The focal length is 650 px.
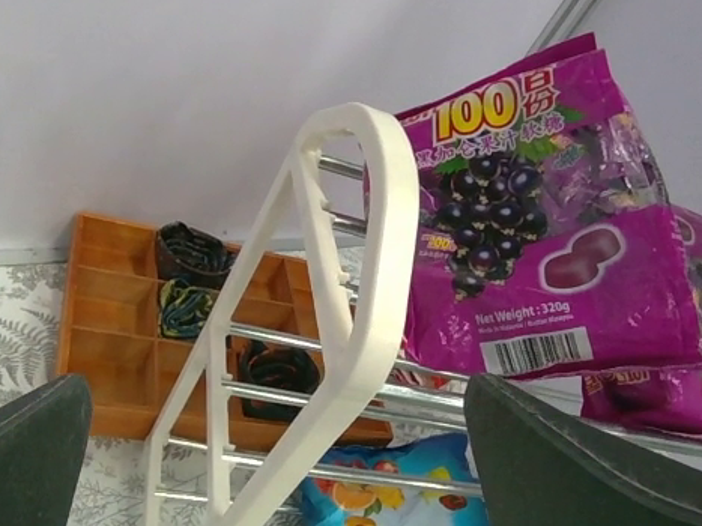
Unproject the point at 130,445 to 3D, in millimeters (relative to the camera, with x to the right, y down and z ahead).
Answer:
(-209, 172, 583)

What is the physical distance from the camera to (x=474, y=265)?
1.030ft

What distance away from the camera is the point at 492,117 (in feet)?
1.107

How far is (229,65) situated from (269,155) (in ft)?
0.508

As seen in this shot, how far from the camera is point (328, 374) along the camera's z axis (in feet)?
0.907

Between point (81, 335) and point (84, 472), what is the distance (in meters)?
0.128

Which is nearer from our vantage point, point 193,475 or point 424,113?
point 424,113

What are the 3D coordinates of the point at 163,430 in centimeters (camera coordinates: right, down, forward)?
(-17.0, 15.1, 56.0)

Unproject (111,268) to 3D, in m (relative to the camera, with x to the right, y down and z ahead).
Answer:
(-0.268, 0.006, 0.702)

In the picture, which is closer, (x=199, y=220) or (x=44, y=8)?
(x=44, y=8)

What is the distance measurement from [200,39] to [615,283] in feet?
1.623

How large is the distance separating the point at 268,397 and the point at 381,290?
229 mm

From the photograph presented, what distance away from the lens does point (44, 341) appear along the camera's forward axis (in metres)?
0.620

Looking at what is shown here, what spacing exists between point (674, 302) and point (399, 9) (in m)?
0.566

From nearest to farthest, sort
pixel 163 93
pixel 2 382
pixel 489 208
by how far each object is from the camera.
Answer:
pixel 489 208
pixel 2 382
pixel 163 93

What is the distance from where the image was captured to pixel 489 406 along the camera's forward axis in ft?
0.439

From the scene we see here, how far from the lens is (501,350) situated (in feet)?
0.989

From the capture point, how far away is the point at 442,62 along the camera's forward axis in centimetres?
85.9

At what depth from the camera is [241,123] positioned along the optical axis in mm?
749

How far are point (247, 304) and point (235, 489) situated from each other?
21.5 cm

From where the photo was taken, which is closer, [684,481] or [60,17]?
[684,481]

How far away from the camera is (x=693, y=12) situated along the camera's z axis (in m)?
0.803

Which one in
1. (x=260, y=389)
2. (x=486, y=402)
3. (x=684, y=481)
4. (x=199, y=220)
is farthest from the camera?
(x=199, y=220)
